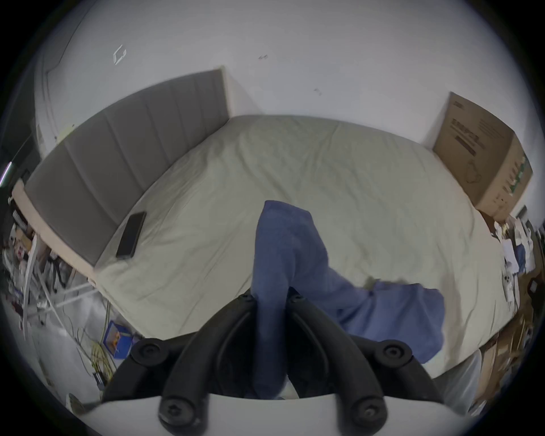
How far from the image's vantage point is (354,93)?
69.5 cm

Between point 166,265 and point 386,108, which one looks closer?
point 166,265

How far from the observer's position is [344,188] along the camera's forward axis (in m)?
0.432

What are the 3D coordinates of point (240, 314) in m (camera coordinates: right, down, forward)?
(-0.018, 0.052, 0.077)

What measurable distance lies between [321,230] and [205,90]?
896 mm

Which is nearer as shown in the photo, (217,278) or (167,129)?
(217,278)

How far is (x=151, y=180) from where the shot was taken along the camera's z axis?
496mm

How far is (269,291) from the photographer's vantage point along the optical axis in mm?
96

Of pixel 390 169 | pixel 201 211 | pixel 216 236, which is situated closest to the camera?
pixel 216 236

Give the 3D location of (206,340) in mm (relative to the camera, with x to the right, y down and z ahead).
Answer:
(-28, 51, 51)

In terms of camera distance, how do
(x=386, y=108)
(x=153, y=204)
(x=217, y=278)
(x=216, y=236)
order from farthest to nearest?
(x=386, y=108), (x=153, y=204), (x=216, y=236), (x=217, y=278)

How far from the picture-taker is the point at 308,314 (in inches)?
2.87

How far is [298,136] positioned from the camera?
679mm

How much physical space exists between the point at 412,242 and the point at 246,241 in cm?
40.7

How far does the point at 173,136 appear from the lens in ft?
1.789

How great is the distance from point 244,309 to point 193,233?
1.084ft

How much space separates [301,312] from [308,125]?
0.934m

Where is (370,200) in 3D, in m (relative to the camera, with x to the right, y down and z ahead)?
(0.273, -0.052, 0.396)

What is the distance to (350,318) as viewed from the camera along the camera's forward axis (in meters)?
0.205

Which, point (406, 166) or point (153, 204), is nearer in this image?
point (153, 204)

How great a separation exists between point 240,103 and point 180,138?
1.875 feet

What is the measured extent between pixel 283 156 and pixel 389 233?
42.8cm

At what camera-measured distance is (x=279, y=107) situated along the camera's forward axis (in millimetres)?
893
